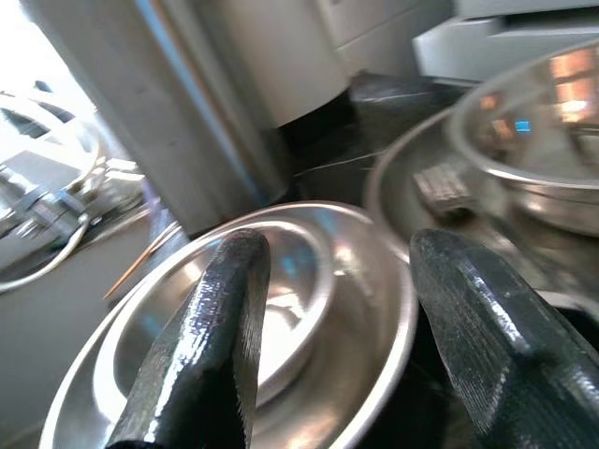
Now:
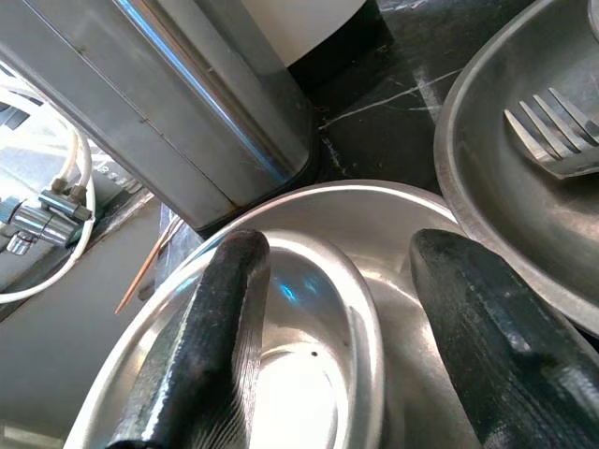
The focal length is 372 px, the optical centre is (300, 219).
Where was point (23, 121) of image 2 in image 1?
[44, 134]
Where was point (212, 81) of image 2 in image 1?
[226, 126]
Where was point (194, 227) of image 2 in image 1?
[187, 233]
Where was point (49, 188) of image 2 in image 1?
[68, 188]
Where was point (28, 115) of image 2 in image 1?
[49, 129]
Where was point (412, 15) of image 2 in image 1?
[375, 106]
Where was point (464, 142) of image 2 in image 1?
[385, 186]
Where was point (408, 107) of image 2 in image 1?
[361, 167]
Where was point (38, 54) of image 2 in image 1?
[110, 88]
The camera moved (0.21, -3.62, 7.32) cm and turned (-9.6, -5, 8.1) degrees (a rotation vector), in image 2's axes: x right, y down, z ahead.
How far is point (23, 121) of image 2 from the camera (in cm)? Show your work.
Same point in image 1: (44, 134)
Lens distortion: small
With the camera's turn undone = (44, 134) rotated by (9.6, 5, -8.1) degrees = (66, 107)
Disparity in x = 66 - 23 = 43 px
Pixels from centre = 66 - 300 = -234 px
Depth = (focal length * move right - pixels from centre * move ahead) / disparity = (372 * 0.21 - (-234) * 7.32) / 43 = (78.12 - (-1712.88)) / 43 = 1791 / 43 = 41.7 cm
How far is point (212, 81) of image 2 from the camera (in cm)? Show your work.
Same point in image 1: (226, 126)
Lens distortion: small
With the camera's turn undone = (226, 126) rotated by (9.6, 5, -8.1) degrees = (239, 68)
Disparity in x = 239 - 212 = 27 px
Pixels from centre = 239 - 300 = -61 px
Depth = (focal length * move right - pixels from centre * move ahead) / disparity = (372 * 0.21 - (-61) * 7.32) / 27 = (78.12 - (-446.52)) / 27 = 524.64 / 27 = 19.4 cm
